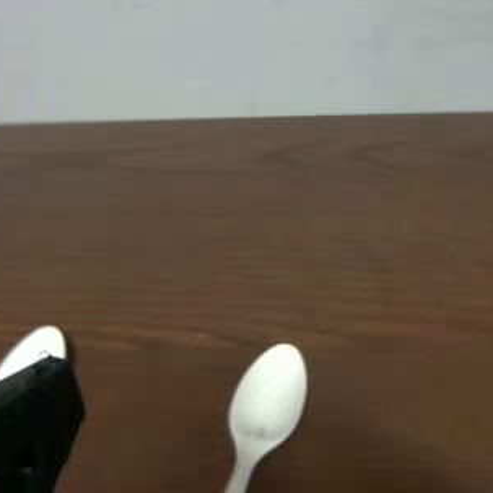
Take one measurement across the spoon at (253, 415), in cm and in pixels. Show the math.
True span ~ 3.5 cm
Opposite edges: (232, 405), (289, 433)
Apparent span = sqrt((289 - 232)**2 + (433 - 405)**2) = 64 px
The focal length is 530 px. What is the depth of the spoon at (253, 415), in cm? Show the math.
Depth = focal length * true span / apparent span = 530 * 3.5 / 64 = 29.0 cm
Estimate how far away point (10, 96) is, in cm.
59.5
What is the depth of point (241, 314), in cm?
34.5
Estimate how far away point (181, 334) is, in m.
0.33
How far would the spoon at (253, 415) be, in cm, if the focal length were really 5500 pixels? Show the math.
Depth = focal length * true span / apparent span = 5500 * 3.5 / 64 = 300.8 cm
